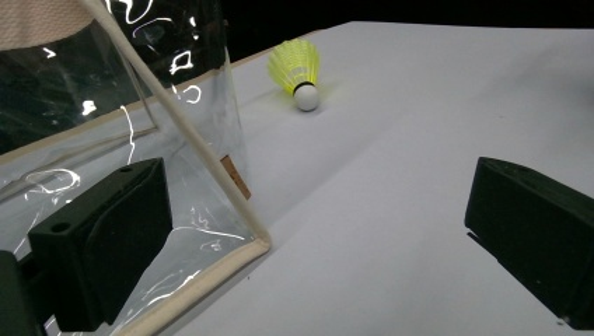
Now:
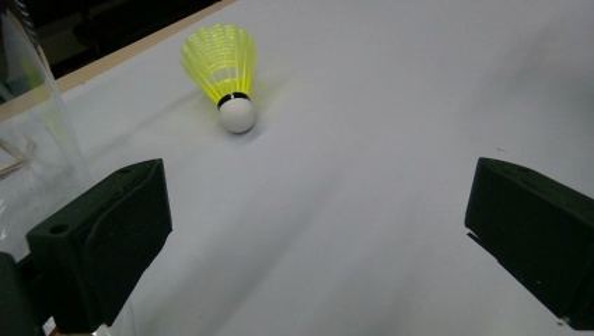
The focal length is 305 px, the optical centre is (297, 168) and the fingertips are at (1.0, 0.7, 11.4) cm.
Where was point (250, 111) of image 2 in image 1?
[316, 95]
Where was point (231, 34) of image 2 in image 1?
[305, 46]
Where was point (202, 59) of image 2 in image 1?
[284, 61]
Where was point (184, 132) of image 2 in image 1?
[266, 111]
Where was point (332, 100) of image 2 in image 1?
[376, 92]
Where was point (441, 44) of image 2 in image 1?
[461, 60]
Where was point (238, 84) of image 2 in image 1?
[308, 77]
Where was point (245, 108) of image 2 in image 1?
[313, 92]
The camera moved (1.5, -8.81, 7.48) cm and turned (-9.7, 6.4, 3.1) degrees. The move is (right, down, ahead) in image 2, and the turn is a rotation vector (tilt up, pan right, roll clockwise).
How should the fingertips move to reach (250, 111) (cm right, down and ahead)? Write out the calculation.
Same point in image 1: (316, 95)
Lens distortion: small
Without the rotation = (316, 95) rotated by (9.7, -6.4, -3.1) degrees = (276, 37)
Shift in y = 37 - 111 = -74 px
Pixels from centre = 37 - 168 = -131 px
Depth = (focal length × move down - pixels from centre × move ahead) / shift = (305 × (-8.81) - (-131) × 7.48) / (-74) = (-2687.05 - (-979.88)) / (-74) = -1707.17 / (-74) = 23.1 cm
Right of the camera = (x - centre x) × depth / focal length = (250 - 297) × 23.1 / 305 = -3.6 cm
Down from the camera = (y - centre y) × depth / focal length = (111 - 168) × 23.1 / 305 = -4.3 cm
From the fingertips = (right, down, depth) - fingertips = (-3.6, -4.3, 23.1) - (1.0, 0.7, 11.4) = (-4.6, -5.0, 11.7) cm
Between the fingers? no
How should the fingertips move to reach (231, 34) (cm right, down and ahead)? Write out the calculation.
Same point in image 1: (305, 46)
Lens distortion: small
Without the rotation = (305, 46) rotated by (9.7, -6.4, -3.1) degrees = (261, -19)
Shift in y = -19 - 34 = -53 px
Pixels from centre = -19 - 168 = -187 px
Depth = (focal length × move down - pixels from centre × move ahead) / shift = (305 × (-8.81) - (-187) × 7.48) / (-53) = (-2687.05 - (-1398.76)) / (-53) = -1288.29 / (-53) = 24.3 cm
Right of the camera = (x - centre x) × depth / focal length = (231 - 297) × 24.3 / 305 = -5.3 cm
Down from the camera = (y - centre y) × depth / focal length = (34 - 168) × 24.3 / 305 = -10.7 cm
From the fingertips = (right, down, depth) - fingertips = (-5.3, -10.7, 24.3) - (1.0, 0.7, 11.4) = (-6.3, -11.4, 12.9) cm
Between the fingers? no
